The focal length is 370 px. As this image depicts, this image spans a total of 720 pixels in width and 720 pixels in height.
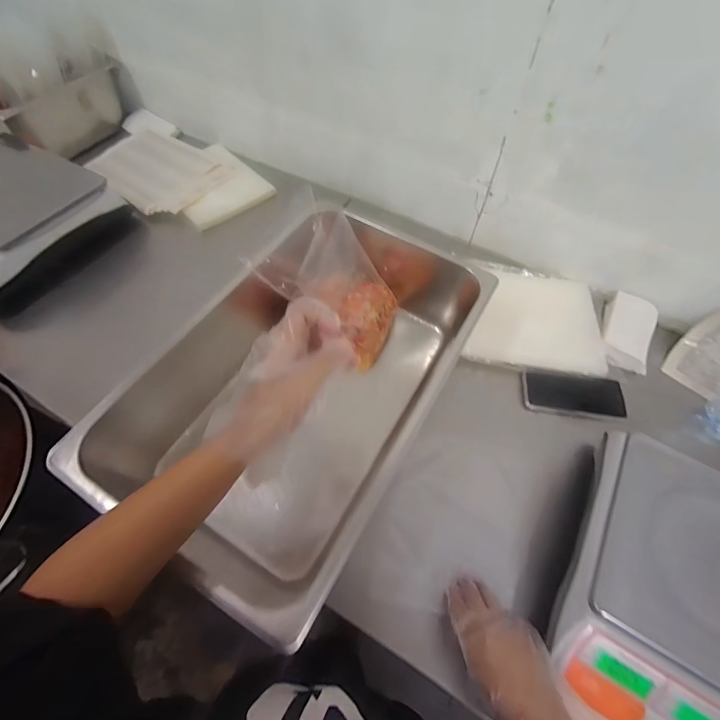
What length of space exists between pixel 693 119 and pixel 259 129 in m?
0.795

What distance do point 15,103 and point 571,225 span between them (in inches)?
47.70

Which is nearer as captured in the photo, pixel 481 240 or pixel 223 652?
pixel 481 240

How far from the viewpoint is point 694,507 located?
17.32 inches

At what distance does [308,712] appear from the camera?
29.7 cm

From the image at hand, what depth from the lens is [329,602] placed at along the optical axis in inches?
18.09

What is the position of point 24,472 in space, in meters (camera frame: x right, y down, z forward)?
(-0.502, 0.168, 0.558)

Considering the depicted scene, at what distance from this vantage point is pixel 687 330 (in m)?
0.691

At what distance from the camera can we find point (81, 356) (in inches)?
29.12

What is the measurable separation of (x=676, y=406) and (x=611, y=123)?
0.484 metres

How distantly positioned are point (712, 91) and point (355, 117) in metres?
0.533

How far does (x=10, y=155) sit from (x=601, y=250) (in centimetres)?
125.1

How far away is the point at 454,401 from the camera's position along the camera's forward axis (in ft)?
2.015

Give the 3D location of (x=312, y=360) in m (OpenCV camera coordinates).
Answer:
(-0.037, 0.000, 0.291)

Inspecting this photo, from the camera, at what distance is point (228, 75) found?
812 mm

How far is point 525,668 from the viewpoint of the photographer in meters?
0.371

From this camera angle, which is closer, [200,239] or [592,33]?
[592,33]

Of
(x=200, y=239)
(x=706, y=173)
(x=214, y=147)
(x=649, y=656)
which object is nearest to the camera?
(x=649, y=656)

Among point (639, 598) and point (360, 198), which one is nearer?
point (639, 598)

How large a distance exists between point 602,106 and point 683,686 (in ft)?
2.329

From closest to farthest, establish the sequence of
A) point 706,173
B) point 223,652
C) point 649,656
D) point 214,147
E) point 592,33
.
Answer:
point 649,656 < point 592,33 < point 706,173 < point 214,147 < point 223,652

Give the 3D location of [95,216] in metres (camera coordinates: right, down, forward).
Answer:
(-0.544, -0.295, 0.769)

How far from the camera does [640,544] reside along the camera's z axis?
0.421 metres
